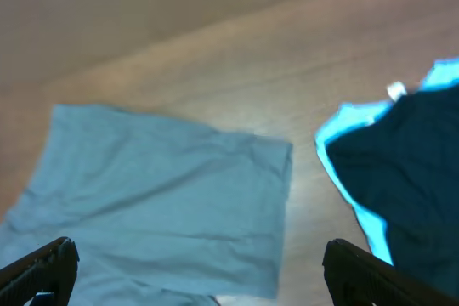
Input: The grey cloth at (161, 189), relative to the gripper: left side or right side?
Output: Left
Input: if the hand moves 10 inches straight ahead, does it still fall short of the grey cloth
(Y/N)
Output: Y
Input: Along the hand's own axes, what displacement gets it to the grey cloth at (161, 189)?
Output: Left by 3.0 inches, then down by 8.5 inches, then forward by 15.0 inches
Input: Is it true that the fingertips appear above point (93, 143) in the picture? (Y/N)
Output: N
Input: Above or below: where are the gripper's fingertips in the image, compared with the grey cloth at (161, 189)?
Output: Below
